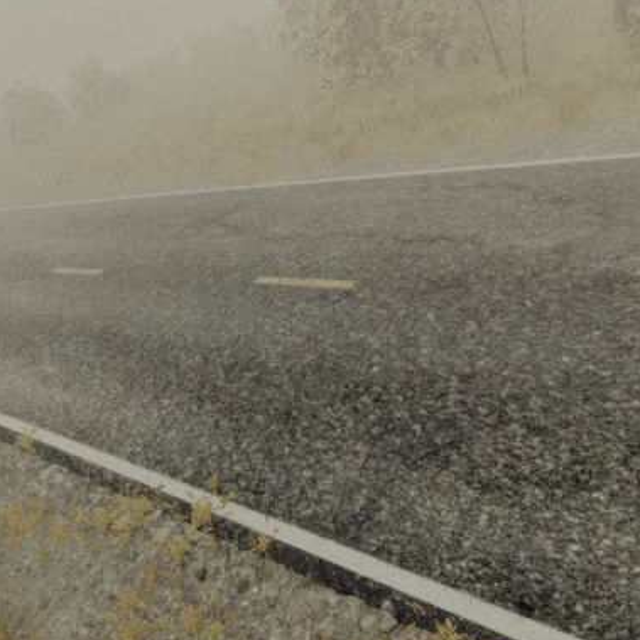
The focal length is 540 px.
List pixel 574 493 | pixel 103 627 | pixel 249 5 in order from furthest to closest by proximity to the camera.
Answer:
1. pixel 249 5
2. pixel 103 627
3. pixel 574 493

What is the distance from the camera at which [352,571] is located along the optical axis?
4567 mm

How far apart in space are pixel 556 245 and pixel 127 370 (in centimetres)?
606

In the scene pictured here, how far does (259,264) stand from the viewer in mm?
9037

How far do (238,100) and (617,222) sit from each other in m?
14.5

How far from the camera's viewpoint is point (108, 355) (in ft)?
26.9

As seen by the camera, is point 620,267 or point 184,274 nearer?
point 620,267

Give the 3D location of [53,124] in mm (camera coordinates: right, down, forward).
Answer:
(-14757, -10778, 28636)

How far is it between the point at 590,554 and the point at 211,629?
3.11 meters

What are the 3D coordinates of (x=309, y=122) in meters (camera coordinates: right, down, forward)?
(-0.33, -5.04, 13.99)

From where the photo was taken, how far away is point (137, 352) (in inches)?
316

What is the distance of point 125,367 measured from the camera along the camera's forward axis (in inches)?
308

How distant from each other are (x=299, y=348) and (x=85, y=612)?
375cm

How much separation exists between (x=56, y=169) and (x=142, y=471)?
16.5m

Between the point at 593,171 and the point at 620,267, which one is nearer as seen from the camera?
the point at 620,267

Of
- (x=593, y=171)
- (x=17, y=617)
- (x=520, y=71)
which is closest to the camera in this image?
(x=17, y=617)

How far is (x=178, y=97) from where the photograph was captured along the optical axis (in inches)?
906

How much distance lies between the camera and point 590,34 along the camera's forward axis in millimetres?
13114

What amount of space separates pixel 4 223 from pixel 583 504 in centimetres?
1757

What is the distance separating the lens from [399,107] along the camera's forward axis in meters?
12.6

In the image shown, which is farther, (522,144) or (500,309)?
(522,144)

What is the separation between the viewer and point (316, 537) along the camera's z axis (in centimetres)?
488
